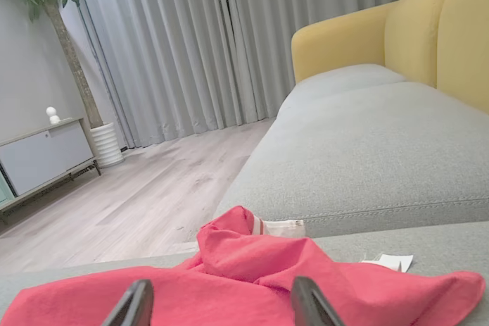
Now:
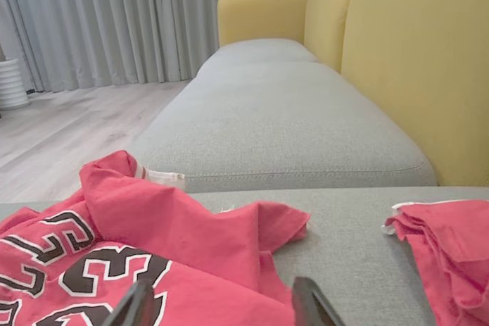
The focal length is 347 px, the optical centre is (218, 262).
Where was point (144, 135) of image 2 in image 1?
[239, 180]
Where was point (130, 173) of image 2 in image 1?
[248, 229]
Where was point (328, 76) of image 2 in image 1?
[427, 94]
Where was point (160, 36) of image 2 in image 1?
[236, 83]
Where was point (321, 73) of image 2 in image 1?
[419, 92]
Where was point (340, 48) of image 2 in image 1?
[434, 64]
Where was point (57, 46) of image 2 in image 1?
[145, 106]
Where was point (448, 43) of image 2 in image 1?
out of view
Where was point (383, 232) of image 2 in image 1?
out of view
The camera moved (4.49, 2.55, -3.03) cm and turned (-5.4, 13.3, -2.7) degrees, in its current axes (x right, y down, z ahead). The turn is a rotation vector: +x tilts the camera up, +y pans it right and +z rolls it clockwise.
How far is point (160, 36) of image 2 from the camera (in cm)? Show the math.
Same point in image 1: (236, 83)
Lens distortion: small
With the camera's turn undone = (236, 83) rotated by (5.4, -13.3, 2.7) degrees = (163, 36)
Parallax in x = 163 - 160 = 3 px, too small to triangulate
Estimated depth: about 305.6 cm
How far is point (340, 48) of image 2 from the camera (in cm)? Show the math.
Same point in image 1: (434, 64)
Lens distortion: too large to triangulate
Estimated depth: about 133.2 cm
